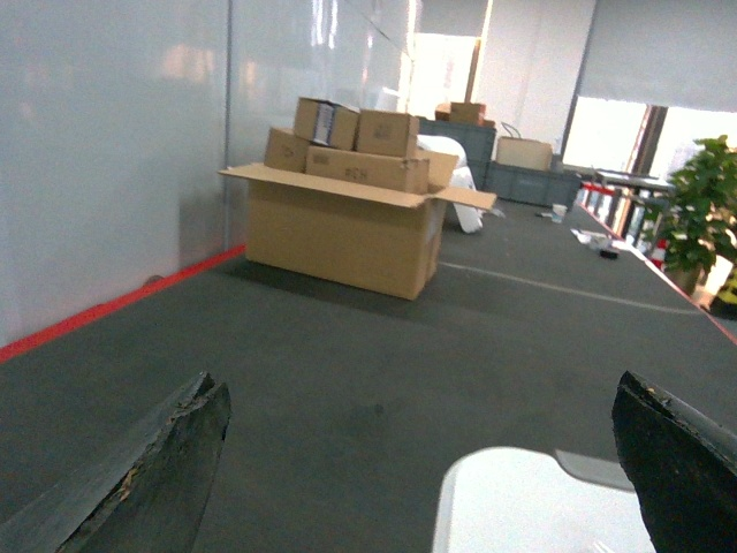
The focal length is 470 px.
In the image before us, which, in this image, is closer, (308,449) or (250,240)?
(308,449)

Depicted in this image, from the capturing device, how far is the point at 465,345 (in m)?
0.933

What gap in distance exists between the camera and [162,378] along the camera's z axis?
704mm

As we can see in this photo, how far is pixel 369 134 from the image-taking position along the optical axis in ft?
3.620

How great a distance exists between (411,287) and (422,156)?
397 mm

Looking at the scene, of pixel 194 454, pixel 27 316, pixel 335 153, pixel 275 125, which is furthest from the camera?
pixel 275 125

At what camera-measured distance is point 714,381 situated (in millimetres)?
922

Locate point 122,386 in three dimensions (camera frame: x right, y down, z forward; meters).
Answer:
(-0.369, 0.141, 0.673)

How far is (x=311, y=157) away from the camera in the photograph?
1146 millimetres

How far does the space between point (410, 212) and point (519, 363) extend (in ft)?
1.357

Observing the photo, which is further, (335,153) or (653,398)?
(335,153)

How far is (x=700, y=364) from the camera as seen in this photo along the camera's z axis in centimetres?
98.5

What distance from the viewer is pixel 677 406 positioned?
85mm

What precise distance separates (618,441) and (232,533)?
46.6cm

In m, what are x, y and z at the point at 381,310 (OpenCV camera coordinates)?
(0.012, 0.048, 1.049)

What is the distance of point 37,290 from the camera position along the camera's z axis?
781 millimetres

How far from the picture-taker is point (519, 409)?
0.738m

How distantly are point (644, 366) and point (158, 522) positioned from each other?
3.464 ft

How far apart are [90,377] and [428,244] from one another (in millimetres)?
772

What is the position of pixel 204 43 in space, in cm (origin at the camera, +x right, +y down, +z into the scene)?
(-39.1, -56.3, 105.0)

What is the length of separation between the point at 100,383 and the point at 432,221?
78.1cm

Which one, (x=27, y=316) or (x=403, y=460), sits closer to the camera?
(x=403, y=460)

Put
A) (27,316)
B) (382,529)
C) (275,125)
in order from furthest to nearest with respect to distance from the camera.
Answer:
1. (275,125)
2. (27,316)
3. (382,529)
